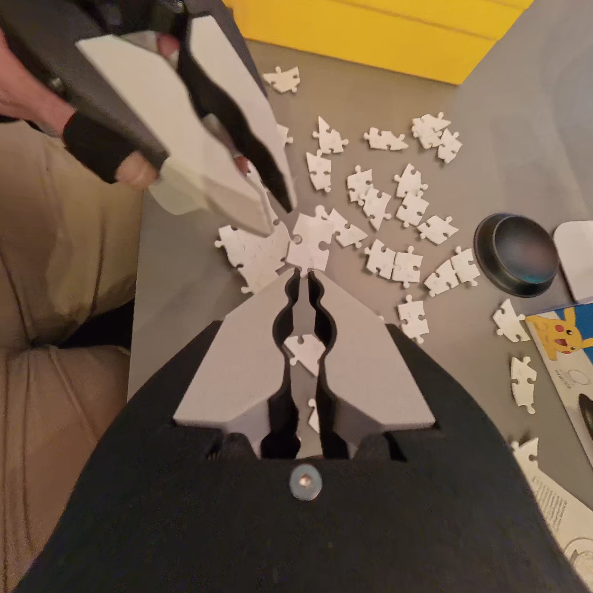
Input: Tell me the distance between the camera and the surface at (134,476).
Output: Roughly 5.4 centimetres
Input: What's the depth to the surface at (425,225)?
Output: Roughly 25.7 centimetres
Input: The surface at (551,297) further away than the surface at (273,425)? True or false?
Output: True
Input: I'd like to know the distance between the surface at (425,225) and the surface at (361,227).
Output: Roughly 6.4 centimetres
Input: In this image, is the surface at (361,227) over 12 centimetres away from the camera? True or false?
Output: True
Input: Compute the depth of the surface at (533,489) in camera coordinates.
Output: Roughly 20.8 centimetres
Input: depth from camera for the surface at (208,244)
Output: Roughly 22.7 centimetres
